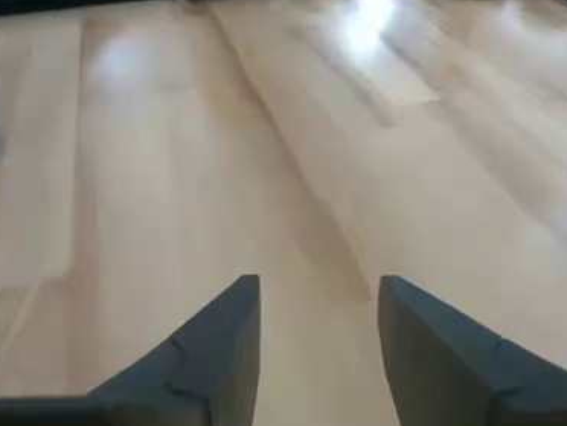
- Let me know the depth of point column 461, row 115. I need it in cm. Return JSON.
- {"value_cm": 36.6}
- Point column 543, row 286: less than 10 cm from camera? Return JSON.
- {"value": false}
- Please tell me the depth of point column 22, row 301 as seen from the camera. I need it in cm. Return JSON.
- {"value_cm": 23.7}
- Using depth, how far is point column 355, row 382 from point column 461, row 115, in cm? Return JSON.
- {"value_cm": 23.7}
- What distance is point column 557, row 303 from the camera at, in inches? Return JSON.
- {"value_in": 9.3}
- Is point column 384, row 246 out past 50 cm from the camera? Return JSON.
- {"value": false}
